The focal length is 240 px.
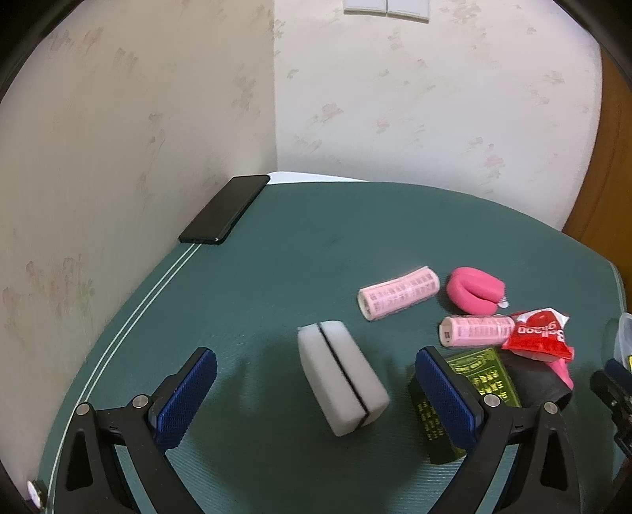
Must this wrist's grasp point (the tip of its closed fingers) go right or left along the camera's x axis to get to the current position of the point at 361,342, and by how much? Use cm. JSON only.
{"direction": "right", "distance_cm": 3.4}

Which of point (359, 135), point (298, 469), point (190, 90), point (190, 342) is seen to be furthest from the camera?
point (359, 135)

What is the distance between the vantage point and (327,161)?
523 millimetres

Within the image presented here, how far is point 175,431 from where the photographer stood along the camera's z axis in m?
0.063

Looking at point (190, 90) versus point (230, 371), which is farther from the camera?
point (190, 90)

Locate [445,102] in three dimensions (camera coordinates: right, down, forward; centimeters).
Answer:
(26.2, -35.6, 35.5)

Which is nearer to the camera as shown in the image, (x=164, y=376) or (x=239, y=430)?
(x=239, y=430)

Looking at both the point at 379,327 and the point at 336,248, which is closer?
the point at 379,327

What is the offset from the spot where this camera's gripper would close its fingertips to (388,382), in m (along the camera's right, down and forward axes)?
(0.051, 0.040, 0.028)

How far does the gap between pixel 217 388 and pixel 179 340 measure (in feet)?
0.195

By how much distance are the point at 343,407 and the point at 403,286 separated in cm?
11.6

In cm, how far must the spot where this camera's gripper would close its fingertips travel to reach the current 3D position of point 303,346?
0.8

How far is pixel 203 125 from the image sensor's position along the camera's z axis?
270 millimetres

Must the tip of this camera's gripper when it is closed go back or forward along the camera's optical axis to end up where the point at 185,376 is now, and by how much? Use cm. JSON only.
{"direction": "back", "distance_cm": 5.0}

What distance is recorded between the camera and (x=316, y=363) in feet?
0.397

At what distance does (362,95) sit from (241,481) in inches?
23.44

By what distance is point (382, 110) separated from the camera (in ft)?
1.345

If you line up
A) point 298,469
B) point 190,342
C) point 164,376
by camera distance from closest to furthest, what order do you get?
point 298,469, point 164,376, point 190,342

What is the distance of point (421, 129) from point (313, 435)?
0.546 m

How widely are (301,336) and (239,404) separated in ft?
0.238

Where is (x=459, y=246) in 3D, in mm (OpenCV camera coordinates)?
(158, -35, 238)

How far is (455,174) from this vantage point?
0.456m

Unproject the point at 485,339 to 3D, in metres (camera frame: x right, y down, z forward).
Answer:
(0.133, 0.049, 0.157)

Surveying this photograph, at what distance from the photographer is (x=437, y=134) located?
1.345ft

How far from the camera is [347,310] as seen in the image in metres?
0.202

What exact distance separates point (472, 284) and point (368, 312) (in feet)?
0.309

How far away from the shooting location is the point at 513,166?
15.20 inches
